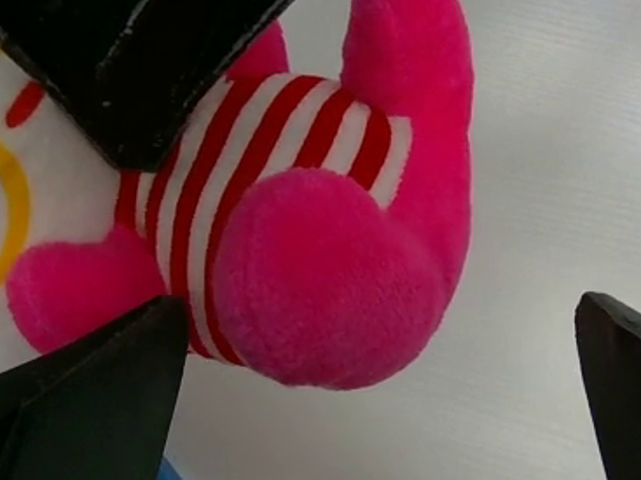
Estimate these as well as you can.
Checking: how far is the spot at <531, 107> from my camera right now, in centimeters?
39.5 cm

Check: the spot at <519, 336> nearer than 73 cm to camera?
yep

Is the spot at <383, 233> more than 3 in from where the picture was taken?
yep

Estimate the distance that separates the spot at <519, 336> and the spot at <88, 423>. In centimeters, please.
32.1 cm

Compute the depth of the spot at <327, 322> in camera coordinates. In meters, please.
0.131 m

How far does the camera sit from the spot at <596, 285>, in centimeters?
38.0 cm

